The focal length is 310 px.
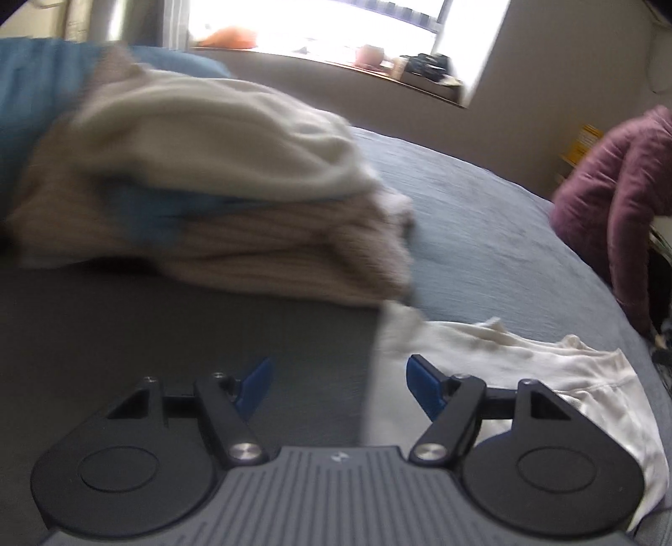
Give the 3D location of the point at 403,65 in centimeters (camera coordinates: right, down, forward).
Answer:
(32.2, -116.3, 135.7)

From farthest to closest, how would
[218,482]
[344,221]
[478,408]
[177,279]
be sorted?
[344,221], [177,279], [478,408], [218,482]

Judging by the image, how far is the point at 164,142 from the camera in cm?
21.5

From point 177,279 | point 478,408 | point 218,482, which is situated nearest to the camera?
point 218,482

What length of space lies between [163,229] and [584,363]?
52.8 centimetres

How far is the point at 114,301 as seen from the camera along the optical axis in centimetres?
22.9

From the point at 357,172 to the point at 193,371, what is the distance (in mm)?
260

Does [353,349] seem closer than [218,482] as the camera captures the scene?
No

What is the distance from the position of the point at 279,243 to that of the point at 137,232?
14.0cm

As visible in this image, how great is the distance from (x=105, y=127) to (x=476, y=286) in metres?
0.48

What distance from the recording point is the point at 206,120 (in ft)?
0.77

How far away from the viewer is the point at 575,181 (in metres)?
0.71

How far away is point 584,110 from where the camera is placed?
1.16m

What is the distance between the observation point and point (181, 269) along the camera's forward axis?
26.7cm

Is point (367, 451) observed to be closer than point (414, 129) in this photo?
Yes

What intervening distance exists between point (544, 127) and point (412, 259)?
1.59 meters

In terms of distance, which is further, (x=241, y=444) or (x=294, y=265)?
(x=294, y=265)

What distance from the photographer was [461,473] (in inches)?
2.06

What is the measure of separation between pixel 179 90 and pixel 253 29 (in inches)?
58.28

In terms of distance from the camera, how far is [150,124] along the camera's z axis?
20.6 centimetres

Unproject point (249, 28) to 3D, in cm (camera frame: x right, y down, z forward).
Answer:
(-48.4, -129.3, 113.5)

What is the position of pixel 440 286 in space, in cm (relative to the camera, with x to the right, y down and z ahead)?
(12.1, 0.6, 37.8)

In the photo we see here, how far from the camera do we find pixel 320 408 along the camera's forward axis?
0.23 metres
